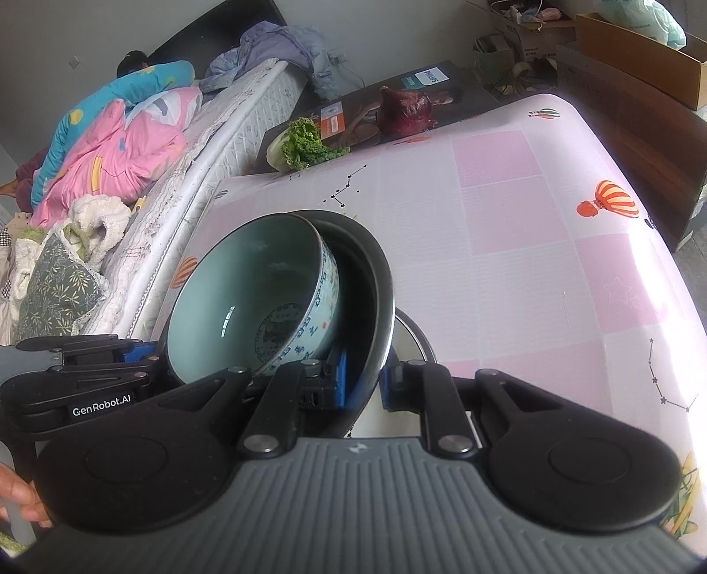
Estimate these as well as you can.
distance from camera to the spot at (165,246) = 60 cm
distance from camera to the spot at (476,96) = 56 cm
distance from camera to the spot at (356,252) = 16 cm
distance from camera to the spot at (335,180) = 45 cm
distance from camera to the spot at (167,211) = 61 cm
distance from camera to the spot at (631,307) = 20 cm
